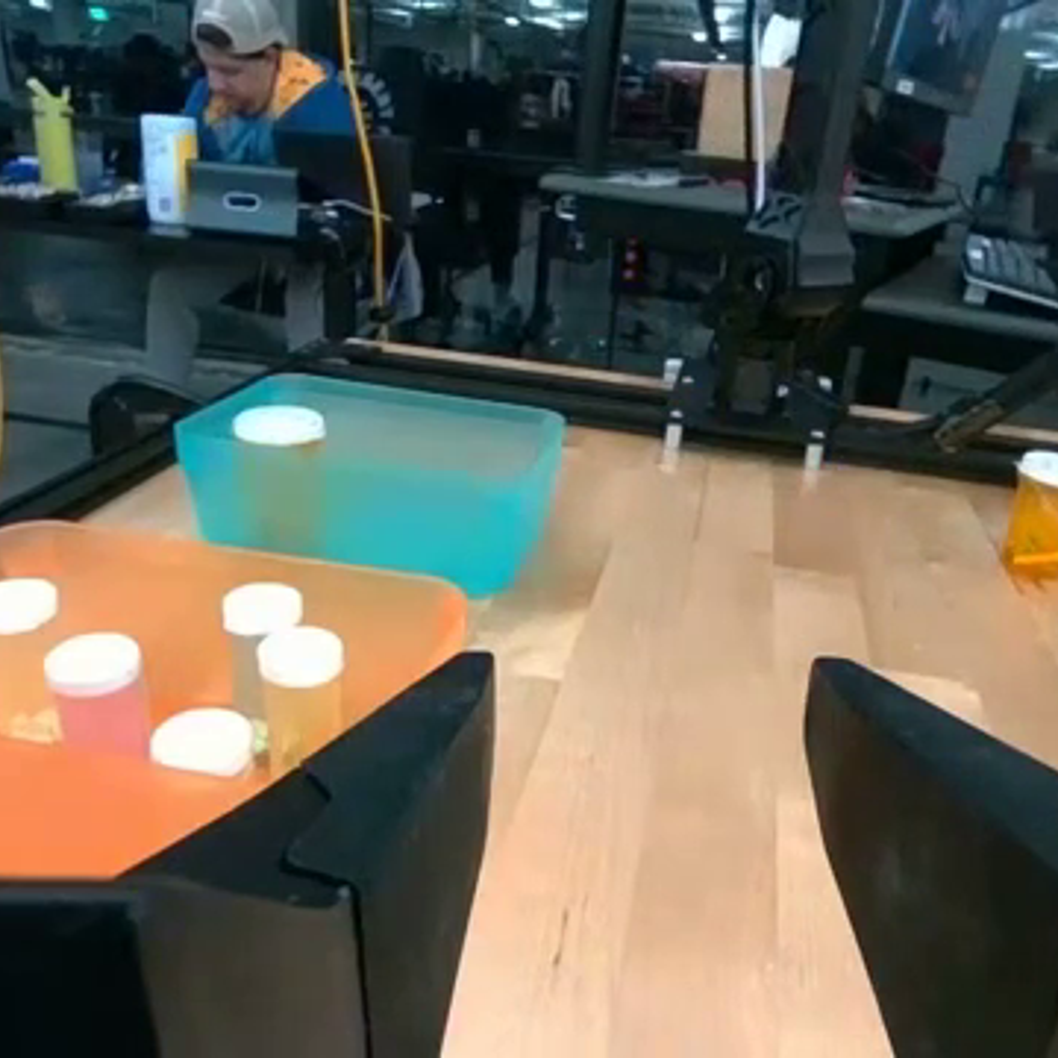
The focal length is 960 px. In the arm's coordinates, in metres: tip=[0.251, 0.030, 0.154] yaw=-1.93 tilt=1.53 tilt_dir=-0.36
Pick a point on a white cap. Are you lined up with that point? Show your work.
White cap: pixel (16, 603)
Spot straight below the gripper: below the image
Gap right in the image ≈ -0.189 m
Gap up in the image ≈ 0.193 m
Image right, in the arm's axes = (cos(yaw), sin(yaw)) = (cos(-1.93), sin(-1.93)) = (-0.352, -0.936)
Image up, in the arm's axes = (-sin(yaw), cos(yaw)) = (0.936, -0.352)
Move = gap right × image right + gap up × image up = -0.189 × (-0.352, -0.936) + 0.193 × (0.936, -0.352) = (0.247, 0.109) m
Target = tip + move = (0.251, 0.030) + (0.247, 0.109) = (0.498, 0.139) m
Length of the move = √(0.247² + 0.109²) = 0.270 m
Lined up (within 0.02 m)? 0.270 ≥ 0.02, so no
